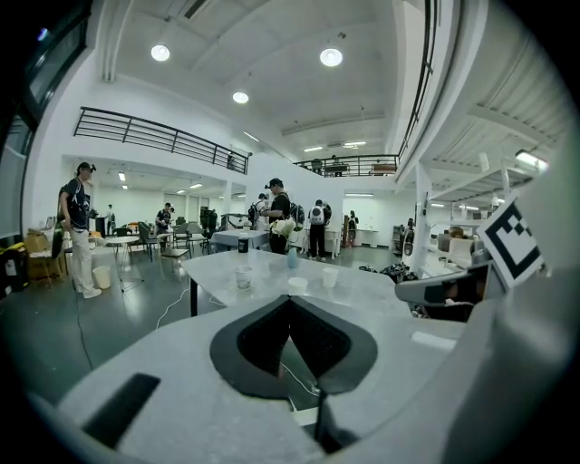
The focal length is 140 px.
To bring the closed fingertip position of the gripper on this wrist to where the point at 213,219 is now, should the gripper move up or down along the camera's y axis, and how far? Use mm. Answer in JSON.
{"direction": "up", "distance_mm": 317}

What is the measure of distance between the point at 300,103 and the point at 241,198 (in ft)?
15.80

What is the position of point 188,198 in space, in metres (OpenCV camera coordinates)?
(-4.195, -1.223, 4.829)

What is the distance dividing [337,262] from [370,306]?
305.6 centimetres

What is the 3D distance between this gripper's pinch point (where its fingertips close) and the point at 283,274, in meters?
0.64

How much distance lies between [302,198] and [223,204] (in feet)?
9.47

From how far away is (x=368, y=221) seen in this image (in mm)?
5269

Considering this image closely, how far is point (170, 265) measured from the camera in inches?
89.66

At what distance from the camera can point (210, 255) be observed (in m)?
0.92

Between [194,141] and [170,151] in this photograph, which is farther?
[194,141]

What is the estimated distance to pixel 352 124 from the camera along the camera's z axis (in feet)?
17.48

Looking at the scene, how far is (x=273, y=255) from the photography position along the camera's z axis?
1.07 metres

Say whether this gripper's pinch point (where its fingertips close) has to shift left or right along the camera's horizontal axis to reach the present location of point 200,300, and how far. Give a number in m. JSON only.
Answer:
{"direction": "left", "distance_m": 1.145}

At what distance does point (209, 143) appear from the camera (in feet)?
12.95

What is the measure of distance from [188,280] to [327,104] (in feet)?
23.76

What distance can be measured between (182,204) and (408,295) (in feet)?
22.21

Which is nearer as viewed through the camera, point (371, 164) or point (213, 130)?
point (213, 130)

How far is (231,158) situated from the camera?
4.90 meters

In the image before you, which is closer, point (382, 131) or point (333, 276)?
point (333, 276)

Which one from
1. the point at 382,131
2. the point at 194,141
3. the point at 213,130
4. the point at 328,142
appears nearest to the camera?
the point at 194,141

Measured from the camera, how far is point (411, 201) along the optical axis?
14.925 feet

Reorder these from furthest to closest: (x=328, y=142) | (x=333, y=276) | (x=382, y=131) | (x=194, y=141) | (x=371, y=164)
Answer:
(x=328, y=142) > (x=382, y=131) > (x=371, y=164) > (x=194, y=141) > (x=333, y=276)

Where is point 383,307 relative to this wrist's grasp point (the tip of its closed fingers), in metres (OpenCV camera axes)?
(0.343, 0.244, 0.304)

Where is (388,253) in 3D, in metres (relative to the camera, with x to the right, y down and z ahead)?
(3.628, 0.916, 4.401)

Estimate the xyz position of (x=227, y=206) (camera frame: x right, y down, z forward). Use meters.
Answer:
(-2.372, -0.846, 4.867)

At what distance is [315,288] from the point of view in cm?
57.4

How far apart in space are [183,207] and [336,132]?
8.15 meters
